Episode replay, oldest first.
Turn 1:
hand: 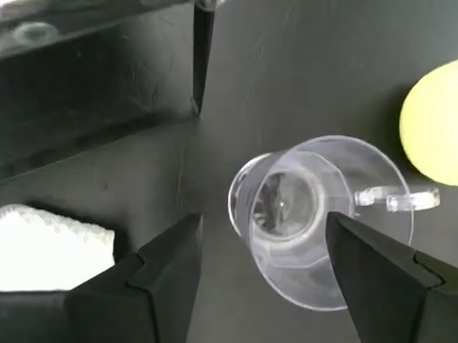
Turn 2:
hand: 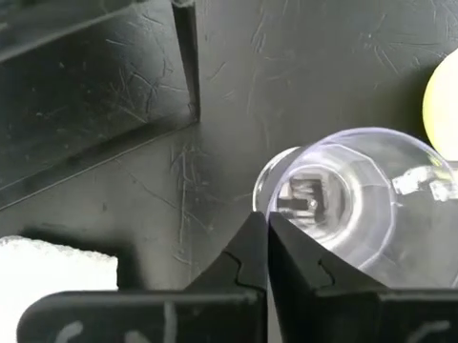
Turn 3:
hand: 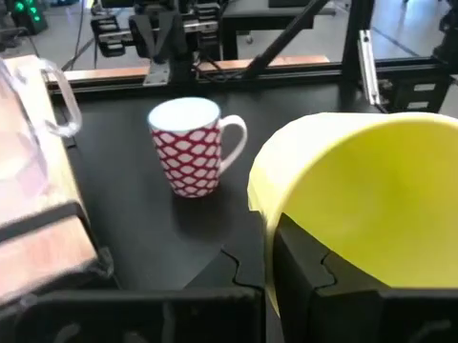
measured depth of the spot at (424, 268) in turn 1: 6.4 cm
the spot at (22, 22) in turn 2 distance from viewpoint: 16.7 cm
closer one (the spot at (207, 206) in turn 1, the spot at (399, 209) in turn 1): the spot at (399, 209) in turn 1
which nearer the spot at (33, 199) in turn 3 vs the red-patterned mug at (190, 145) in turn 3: the spot at (33, 199) in turn 3
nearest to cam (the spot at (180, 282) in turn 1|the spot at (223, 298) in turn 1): the spot at (180, 282) in turn 1
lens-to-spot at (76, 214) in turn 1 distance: 18.7 cm
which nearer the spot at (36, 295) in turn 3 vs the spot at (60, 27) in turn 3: the spot at (36, 295) in turn 3
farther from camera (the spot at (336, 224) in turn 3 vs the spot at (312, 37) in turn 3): the spot at (312, 37) in turn 3
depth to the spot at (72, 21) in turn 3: 417.5 cm
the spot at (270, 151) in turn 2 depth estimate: 18.3 cm
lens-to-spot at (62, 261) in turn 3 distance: 15.7 cm
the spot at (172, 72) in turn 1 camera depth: 19.4 cm
